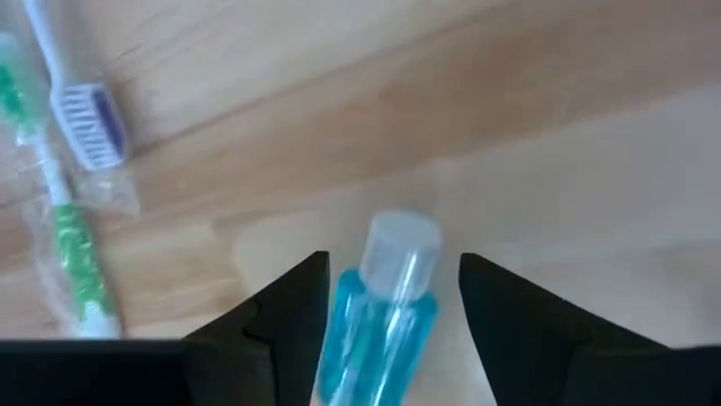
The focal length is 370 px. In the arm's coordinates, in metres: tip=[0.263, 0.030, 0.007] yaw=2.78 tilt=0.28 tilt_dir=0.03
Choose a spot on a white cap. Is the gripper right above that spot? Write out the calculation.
White cap: at (403, 244)
Spot straight below the gripper: (400, 252)
Error right in the picture ≈ 0.001 m
Error up in the picture ≈ 0.003 m
Picture right, in the arm's axes = (cos(yaw), sin(yaw)) = (cos(2.78), sin(2.78)) = (-0.935, 0.354)
Picture up, in the arm's axes = (-sin(yaw), cos(yaw)) = (-0.354, -0.935)
Move = error right * picture right + error up * picture up = 0.001 * (-0.935, 0.354) + 0.003 * (-0.354, -0.935) = (-0.002, -0.002) m
New position = tip + move = (0.263, 0.030) + (-0.002, -0.002) = (0.261, 0.028) m
Distance to move = sqrt((-0.002)^2 + (-0.002)^2) = 0.003 m
Lined up (within 0.02 m)? 0.003 < 0.02, so yes
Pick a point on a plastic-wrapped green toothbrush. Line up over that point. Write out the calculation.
Plastic-wrapped green toothbrush: at (24, 97)
Spot straight below the gripper: (400, 252)
Error right in the picture ≈ -0.142 m
Error up in the picture ≈ 0.041 m
Picture right, in the arm's axes = (cos(yaw), sin(yaw)) = (cos(2.78), sin(2.78)) = (-0.935, 0.354)
Picture up, in the arm's axes = (-sin(yaw), cos(yaw)) = (-0.354, -0.935)
Move = error right * picture right + error up * picture up = -0.142 * (-0.935, 0.354) + 0.041 * (-0.354, -0.935) = (0.118, -0.089) m
New position = tip + move = (0.263, 0.030) + (0.118, -0.089) = (0.381, -0.059) m
Distance to move = sqrt(0.118^2 + (-0.089)^2) = 0.148 m
Already lined up (within 0.02 m)? 0.148 >= 0.02, so no
